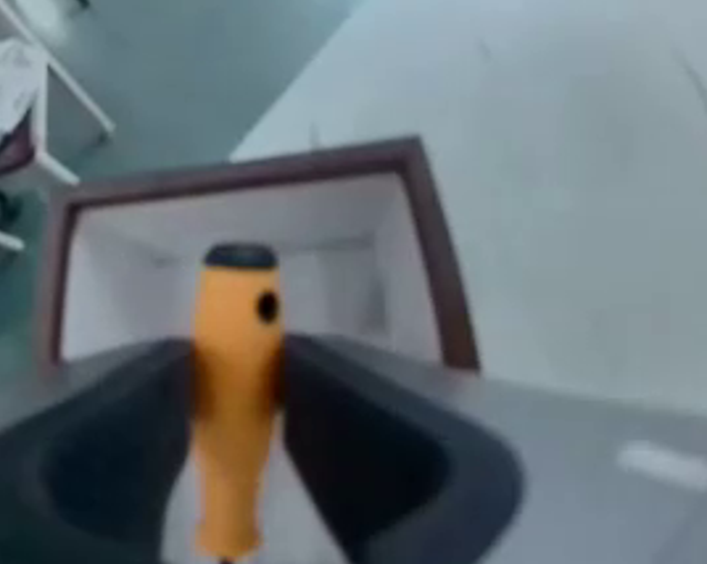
- What is the direct line distance between the spot at <96, 1> and the brown-rimmed white box @ <444, 264> (cm)?
- 175.7cm
- Which lies at the greater depth: the spot at <470, 6> or the spot at <178, 162>?
- the spot at <178, 162>
- Camera-to-brown-rimmed white box @ <444, 264> range (cm)?
- 12.5cm
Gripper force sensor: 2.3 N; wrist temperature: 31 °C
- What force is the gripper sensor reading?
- 2.3 N
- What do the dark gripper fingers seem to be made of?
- They seem to be made of dark plastic or rubber.
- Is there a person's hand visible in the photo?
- No, there isn't.
- Which is more close to camera, the spot at <9, 98> or the spot at <185, 43>?
- the spot at <9, 98>
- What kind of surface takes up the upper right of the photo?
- It is a plain, pale, whitish surface that looks like a tabletop.
